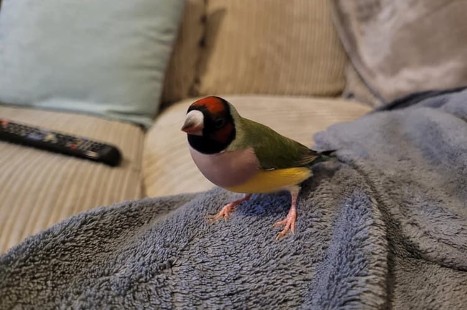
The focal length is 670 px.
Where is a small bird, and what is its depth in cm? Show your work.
Pixel: (247, 155)
Endpoints: (186, 116), (299, 190)
Span in the image = √((299 - 186)² + (190 - 116)²) = 135 px
Actual span ≈ 8.8 cm
Distance = focal length × actual span / span in the image = 670 × 8.8 / 135 = 43.7 cm
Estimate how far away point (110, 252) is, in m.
0.433
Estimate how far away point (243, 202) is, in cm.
48.2
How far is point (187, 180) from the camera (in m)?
0.596
